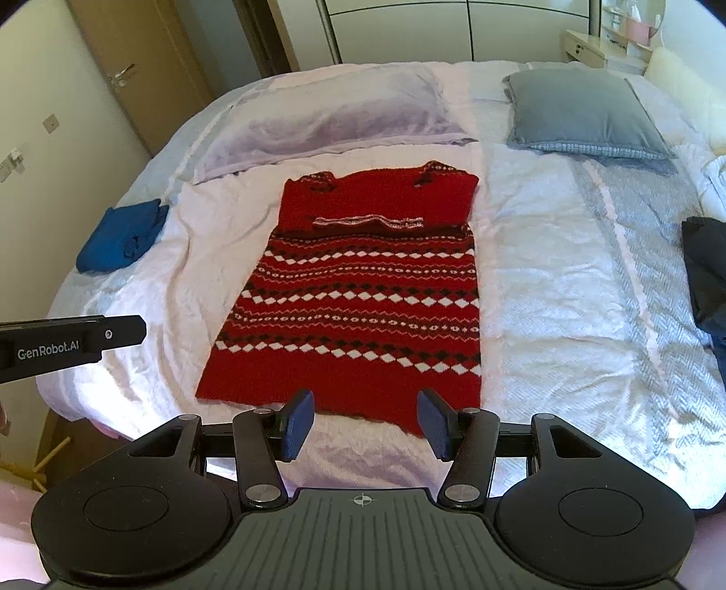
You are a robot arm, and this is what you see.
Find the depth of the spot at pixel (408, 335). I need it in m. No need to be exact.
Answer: ~0.46 m
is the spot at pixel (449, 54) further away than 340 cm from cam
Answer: nope
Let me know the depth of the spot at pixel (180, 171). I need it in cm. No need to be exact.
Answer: ~91 cm
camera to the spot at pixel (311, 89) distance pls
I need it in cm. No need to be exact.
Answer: ~84 cm
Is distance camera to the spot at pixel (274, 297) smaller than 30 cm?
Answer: nope
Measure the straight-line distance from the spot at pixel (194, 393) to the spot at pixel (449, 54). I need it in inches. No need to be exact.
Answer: ~90 in
